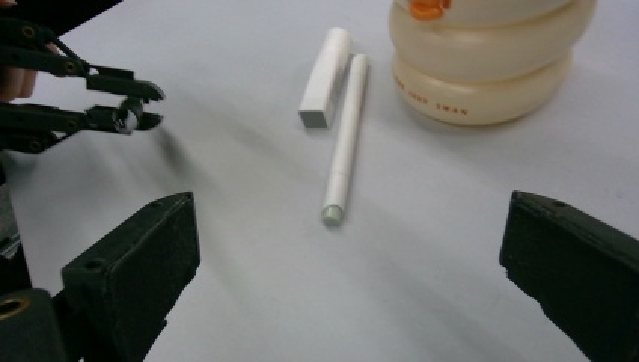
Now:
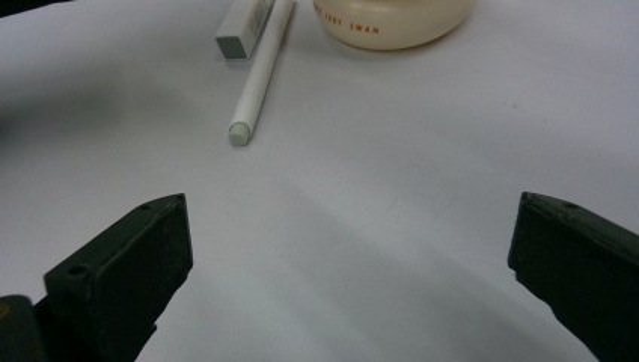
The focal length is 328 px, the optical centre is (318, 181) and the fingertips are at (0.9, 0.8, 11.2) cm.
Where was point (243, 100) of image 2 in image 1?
[333, 180]
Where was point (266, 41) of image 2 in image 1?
[347, 112]
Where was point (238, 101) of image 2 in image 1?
[328, 181]
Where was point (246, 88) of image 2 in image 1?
[334, 166]
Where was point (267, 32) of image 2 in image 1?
[347, 102]
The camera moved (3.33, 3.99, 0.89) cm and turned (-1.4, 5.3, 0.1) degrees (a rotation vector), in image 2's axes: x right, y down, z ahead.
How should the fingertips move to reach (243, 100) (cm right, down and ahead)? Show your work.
Same point in image 1: (333, 180)
Lens distortion: small
Without the rotation = (333, 180) rotated by (1.4, -5.3, -0.1) degrees = (303, 172)
Shift in y = 172 − 100 = 72 px
Pixels from centre = 172 − 181 = -9 px
Depth = (focal length × move down − pixels from centre × move ahead) / shift = (328 × 3.99 − (-9) × 0.89) / 72 = (1308.72 − (-8.01)) / 72 = 1316.73 / 72 = 18.3 cm
Right of the camera = (x − centre x) × depth / focal length = (243 − 318) × 18.3 / 328 = -4.2 cm
Down from the camera = (y − centre y) × depth / focal length = (100 − 181) × 18.3 / 328 = -4.5 cm
Offset = (right, down, depth) − fingertips = (-4.2, -4.5, 18.3) − (0.9, 0.8, 11.2) = (-5.1, -5.3, 7.1) cm
Would closing now pinch that exact spot? no
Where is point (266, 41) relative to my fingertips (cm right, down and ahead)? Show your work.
Same point in image 1: (347, 112)
Lens distortion: small
Without the rotation = (347, 112) rotated by (1.4, -5.3, -0.1) degrees = (317, 104)
Shift in y = 104 − 41 = 63 px
Pixels from centre = 104 − 181 = -77 px
Depth = (focal length × move down − pixels from centre × move ahead) / shift = (328 × 3.99 − (-77) × 0.89) / 63 = (1308.72 − (-68.53)) / 63 = 1377.25 / 63 = 21.9 cm
Right of the camera = (x − centre x) × depth / focal length = (266 − 318) × 21.9 / 328 = -3.5 cm
Down from the camera = (y − centre y) × depth / focal length = (41 − 181) × 21.9 / 328 = -9.3 cm
Offset = (right, down, depth) − fingertips = (-3.5, -9.3, 21.9) − (0.9, 0.8, 11.2) = (-4.4, -10.1, 10.7) cm
Would closing now pinch that exact spot? no
